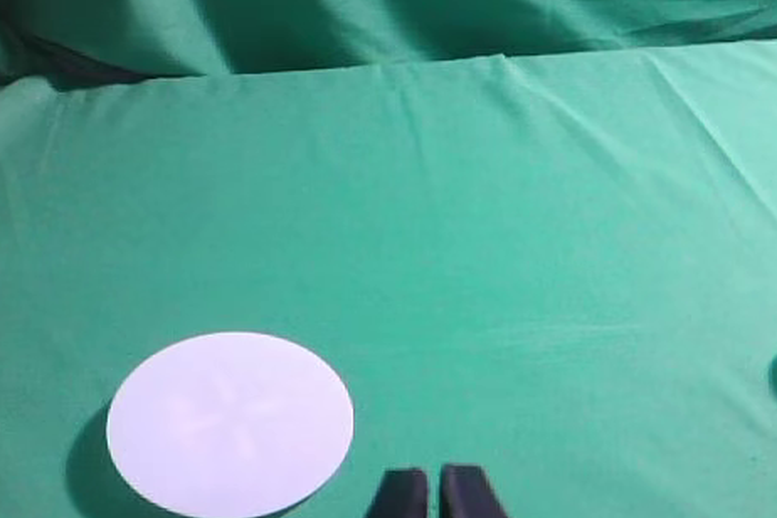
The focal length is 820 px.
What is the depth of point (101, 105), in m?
0.668
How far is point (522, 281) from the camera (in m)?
0.500
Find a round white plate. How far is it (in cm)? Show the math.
Position in the image: (229, 424)
Endpoints: (108, 427), (352, 427)
Size in pixels = 352 - 108 = 244 px
Physical size ≈ 11.6 cm
Depth = focal length · physical size / size in pixels = 820 · 11.6 / 244 = 39.0 cm
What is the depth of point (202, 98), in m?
0.678
